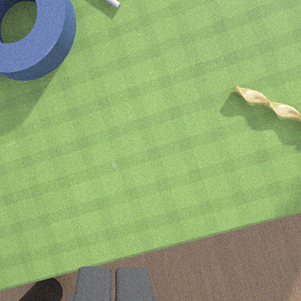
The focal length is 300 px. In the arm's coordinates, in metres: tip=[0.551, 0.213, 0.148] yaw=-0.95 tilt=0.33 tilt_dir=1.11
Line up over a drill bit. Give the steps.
Drill bit: pixel (276, 107)
Where the gripper would land: (139, 221)
Error right in the picture ~ 0.069 m
Error up in the picture ~ 0.062 m
Picture right, in the arm's axes = (cos(yaw), sin(yaw)) = (cos(-0.95), sin(-0.95)) = (0.582, -0.813)
Picture up, in the arm's axes = (-sin(yaw), cos(yaw)) = (0.813, 0.582)
Move = error right * picture right + error up * picture up = 0.069 * (0.582, -0.813) + 0.062 * (0.813, 0.582) = (0.091, -0.020) m
Goal = tip + move = (0.551, 0.213) + (0.091, -0.020) = (0.642, 0.193) m
Length of the move = sqrt(0.091**2 + (-0.020)**2) = 0.093 m
Lined up before the move (within 0.02 m)? 0.093 >= 0.02, so no
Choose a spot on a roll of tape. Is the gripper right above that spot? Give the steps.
Roll of tape: pixel (24, 52)
Where the gripper would land: (139, 221)
Error right in the picture ~ -0.059 m
Error up in the picture ~ 0.090 m
Picture right, in the arm's axes = (cos(yaw), sin(yaw)) = (cos(-0.95), sin(-0.95)) = (0.582, -0.813)
Picture up, in the arm's axes = (-sin(yaw), cos(yaw)) = (0.813, 0.582)
Move = error right * picture right + error up * picture up = -0.059 * (0.582, -0.813) + 0.090 * (0.813, 0.582) = (0.039, 0.100) m
Goal = tip + move = (0.551, 0.213) + (0.039, 0.100) = (0.590, 0.313) m
Length of the move = sqrt(0.039**2 + 0.100**2) = 0.107 m
Lined up (within 0.02 m)? 0.107 >= 0.02, so no
